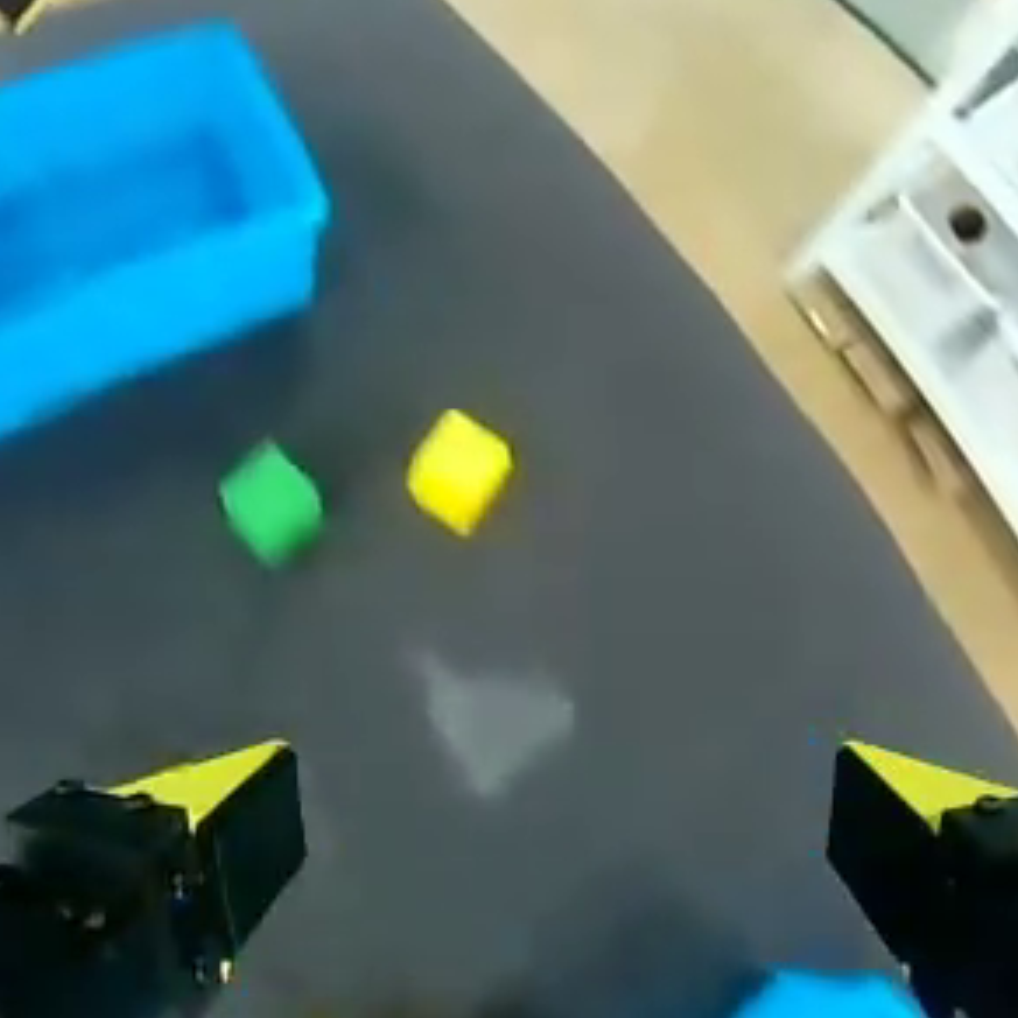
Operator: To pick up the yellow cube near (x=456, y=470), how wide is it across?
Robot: About 39 mm.
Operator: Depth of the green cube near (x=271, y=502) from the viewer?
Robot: About 274 mm.
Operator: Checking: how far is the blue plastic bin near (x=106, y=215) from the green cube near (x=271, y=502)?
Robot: About 216 mm.
